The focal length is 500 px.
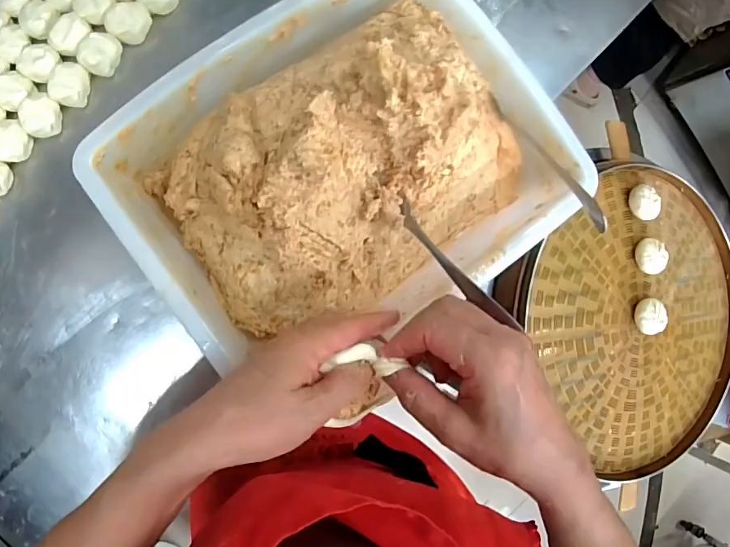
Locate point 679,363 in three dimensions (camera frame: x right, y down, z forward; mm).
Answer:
(563, 134, 749)

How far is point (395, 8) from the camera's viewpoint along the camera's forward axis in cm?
40.6

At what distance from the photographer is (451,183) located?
41.4cm

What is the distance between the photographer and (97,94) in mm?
458

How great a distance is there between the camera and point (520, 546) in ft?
0.835

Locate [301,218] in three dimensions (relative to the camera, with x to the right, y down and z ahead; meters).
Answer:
(-0.047, -0.041, 0.373)

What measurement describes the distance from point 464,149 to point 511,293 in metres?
0.316

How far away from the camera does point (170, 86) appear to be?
1.156 feet

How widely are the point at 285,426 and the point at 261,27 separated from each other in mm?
305

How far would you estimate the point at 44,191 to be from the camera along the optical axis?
44.0 cm

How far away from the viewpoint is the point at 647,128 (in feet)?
4.766

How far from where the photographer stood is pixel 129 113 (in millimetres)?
348

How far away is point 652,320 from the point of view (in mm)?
679

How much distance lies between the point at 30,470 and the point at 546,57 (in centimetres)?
74.9

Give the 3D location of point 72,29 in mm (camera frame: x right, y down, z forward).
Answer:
(-287, -268, 410)
